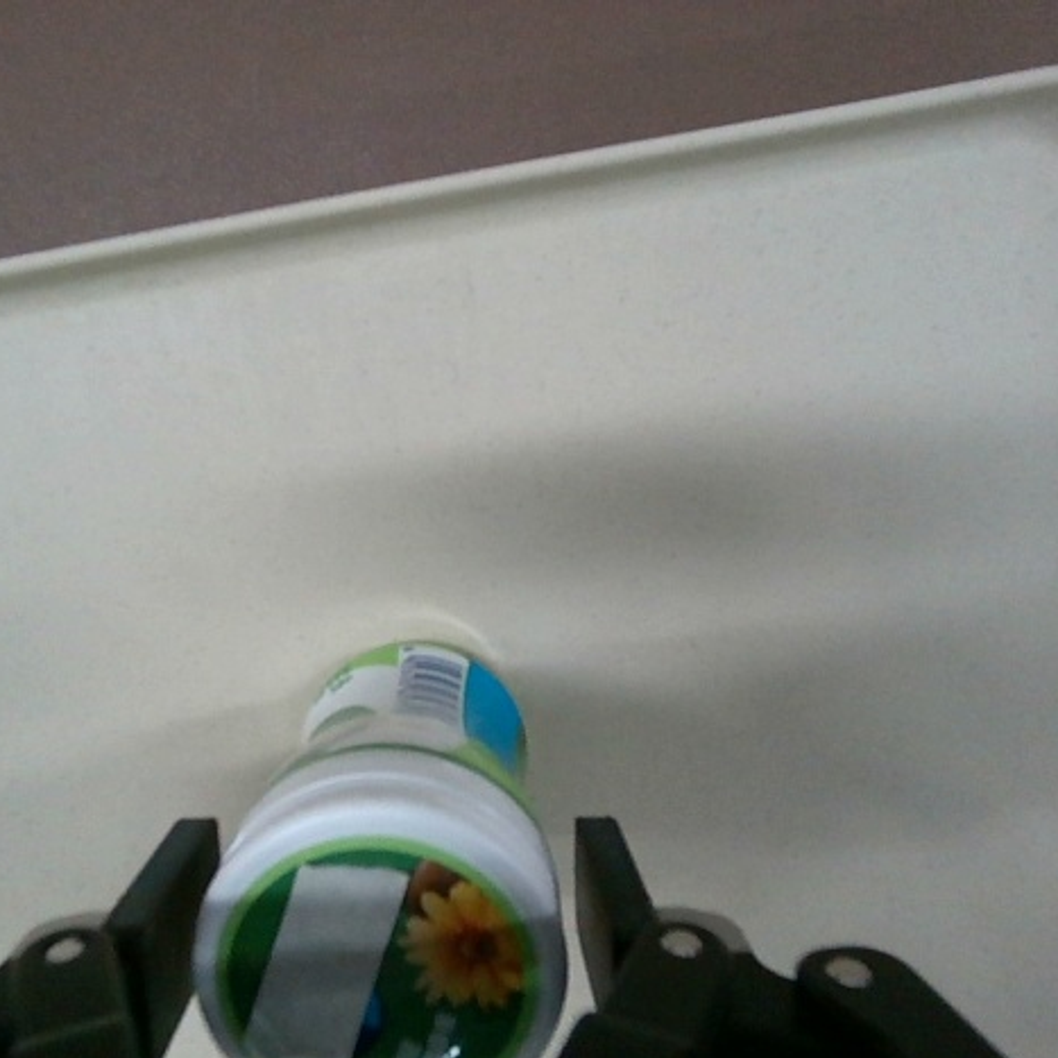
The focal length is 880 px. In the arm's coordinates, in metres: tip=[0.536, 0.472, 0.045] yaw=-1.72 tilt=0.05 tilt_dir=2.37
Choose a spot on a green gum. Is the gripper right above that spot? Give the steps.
Green gum: pixel (390, 873)
Where the gripper would land: (399, 844)
Gap right in the image ~ 0.003 m
Gap up in the image ~ 0.015 m (measured parallel to the ground, though from here the point appears below the landing spot)
Image right, in the arm's axes = (cos(yaw), sin(yaw)) = (cos(-1.72), sin(-1.72)) = (-0.149, -0.989)
Image up, in the arm's axes = (-sin(yaw), cos(yaw)) = (0.989, -0.149)
Move = gap right * image right + gap up * image up = 0.003 * (-0.149, -0.989) + 0.015 * (0.989, -0.149) = (0.014, -0.005) m
Target = tip + move = (0.536, 0.472) + (0.014, -0.005) = (0.550, 0.467) m
Length of the move = sqrt(0.014**2 + (-0.005)**2) = 0.015 m
Lined up (within 0.02 m)? 0.015 < 0.02, so yes
